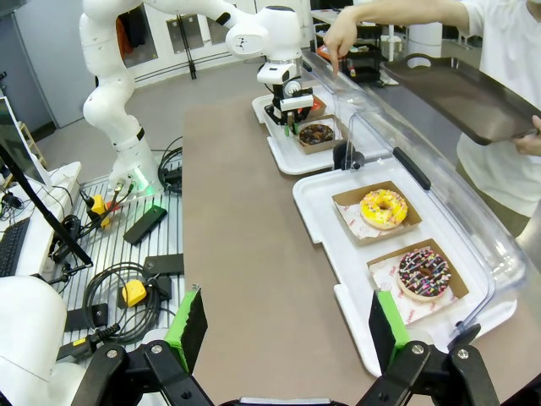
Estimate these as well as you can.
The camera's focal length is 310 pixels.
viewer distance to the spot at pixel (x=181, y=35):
375.8 centimetres
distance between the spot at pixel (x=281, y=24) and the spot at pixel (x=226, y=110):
47.7 centimetres
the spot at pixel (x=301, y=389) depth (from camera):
40.0 centimetres
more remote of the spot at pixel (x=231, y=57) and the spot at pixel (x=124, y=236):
the spot at pixel (x=231, y=57)
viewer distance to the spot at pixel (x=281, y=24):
61.2 centimetres
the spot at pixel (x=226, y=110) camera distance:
104.6 centimetres
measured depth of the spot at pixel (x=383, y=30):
303.6 centimetres
